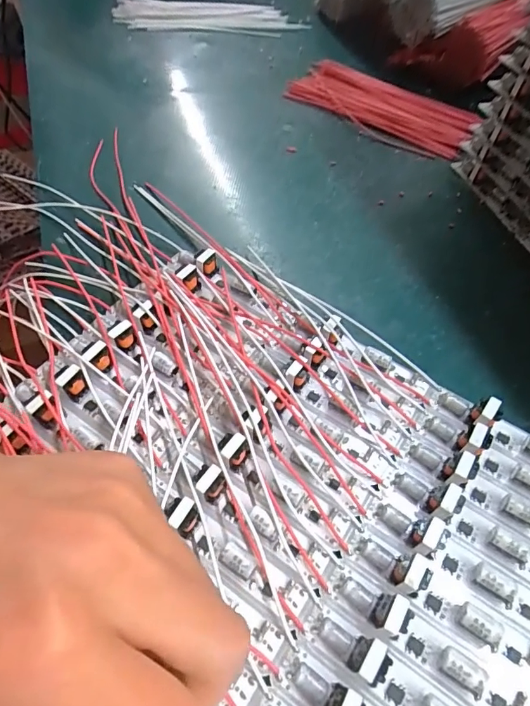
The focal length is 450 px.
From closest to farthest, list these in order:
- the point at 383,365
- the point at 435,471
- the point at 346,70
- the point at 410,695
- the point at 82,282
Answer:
the point at 410,695
the point at 435,471
the point at 383,365
the point at 82,282
the point at 346,70

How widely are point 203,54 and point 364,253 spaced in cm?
27.0

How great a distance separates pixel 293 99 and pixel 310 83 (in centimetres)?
2.0

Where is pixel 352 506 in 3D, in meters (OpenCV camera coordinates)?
(0.034, 0.059, 0.174)

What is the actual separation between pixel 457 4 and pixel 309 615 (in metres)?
0.377

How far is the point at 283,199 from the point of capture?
0.946 feet

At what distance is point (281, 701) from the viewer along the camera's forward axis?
0.459ft

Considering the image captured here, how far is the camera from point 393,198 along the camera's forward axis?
0.281m

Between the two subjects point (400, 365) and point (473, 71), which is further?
point (473, 71)

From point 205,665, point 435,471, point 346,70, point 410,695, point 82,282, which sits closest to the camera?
point 205,665

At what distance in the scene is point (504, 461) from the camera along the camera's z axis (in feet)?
0.605

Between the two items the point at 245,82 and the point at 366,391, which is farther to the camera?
the point at 245,82

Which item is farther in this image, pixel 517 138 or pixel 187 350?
pixel 517 138

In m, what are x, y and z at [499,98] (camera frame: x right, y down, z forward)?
(0.133, -0.144, 0.255)

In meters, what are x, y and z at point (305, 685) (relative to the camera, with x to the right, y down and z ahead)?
(0.012, 0.102, 0.138)

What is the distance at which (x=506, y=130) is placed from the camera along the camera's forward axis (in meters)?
0.256

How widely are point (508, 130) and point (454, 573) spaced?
23.7 cm

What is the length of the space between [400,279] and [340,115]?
165 mm

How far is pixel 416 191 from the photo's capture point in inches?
11.18

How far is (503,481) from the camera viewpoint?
18.0 centimetres

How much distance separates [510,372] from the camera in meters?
0.212

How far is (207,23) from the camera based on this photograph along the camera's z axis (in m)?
0.425

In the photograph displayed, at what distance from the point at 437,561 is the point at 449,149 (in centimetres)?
26.3
